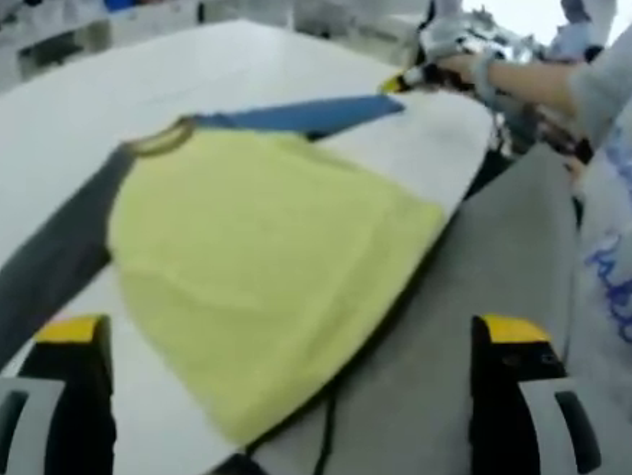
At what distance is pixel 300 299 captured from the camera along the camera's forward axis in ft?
0.975

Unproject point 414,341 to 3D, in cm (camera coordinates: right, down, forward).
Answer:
(9.9, 10.5, 28.4)

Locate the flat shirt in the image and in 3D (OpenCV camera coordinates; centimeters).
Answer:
(263,250), at (-5.6, 1.4, 32.8)

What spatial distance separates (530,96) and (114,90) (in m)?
0.861

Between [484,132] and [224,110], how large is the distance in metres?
0.586

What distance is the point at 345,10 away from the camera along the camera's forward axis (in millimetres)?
2886

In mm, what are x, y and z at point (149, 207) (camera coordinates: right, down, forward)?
(-205, -32, 339)

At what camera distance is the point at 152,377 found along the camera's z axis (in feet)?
0.722

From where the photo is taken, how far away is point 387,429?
0.223 m

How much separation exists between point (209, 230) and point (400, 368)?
24.9cm

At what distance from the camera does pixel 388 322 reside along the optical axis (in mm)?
296

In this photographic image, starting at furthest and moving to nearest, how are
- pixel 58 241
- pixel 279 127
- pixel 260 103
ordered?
pixel 260 103 → pixel 279 127 → pixel 58 241

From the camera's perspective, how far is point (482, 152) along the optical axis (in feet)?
1.810

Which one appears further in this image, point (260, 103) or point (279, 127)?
point (260, 103)

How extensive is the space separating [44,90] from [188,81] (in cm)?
47.8

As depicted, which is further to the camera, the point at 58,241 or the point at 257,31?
the point at 257,31

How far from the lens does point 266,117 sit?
0.518 m

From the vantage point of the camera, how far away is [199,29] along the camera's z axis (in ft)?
3.146
